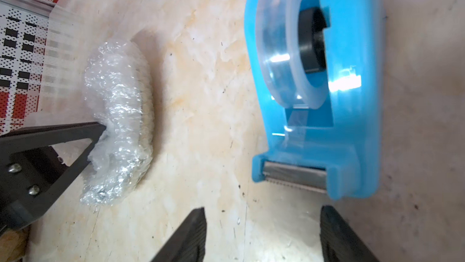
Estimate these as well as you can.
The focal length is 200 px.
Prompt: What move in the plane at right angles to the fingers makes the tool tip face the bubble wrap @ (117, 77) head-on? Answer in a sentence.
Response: Adjust 13.0 centimetres to the left and 2.9 centimetres up.

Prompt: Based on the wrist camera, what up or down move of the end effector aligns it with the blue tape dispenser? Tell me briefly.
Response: Looks like 8.2 centimetres up.

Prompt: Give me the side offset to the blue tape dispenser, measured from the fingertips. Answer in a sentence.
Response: It comes to 2.0 centimetres to the right.

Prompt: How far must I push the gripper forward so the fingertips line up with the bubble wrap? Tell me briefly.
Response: About 11.5 centimetres.

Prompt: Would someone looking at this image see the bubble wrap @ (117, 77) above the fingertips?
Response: Yes.

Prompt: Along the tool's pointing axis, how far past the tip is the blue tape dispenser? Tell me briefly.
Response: The blue tape dispenser: 2.0 centimetres.

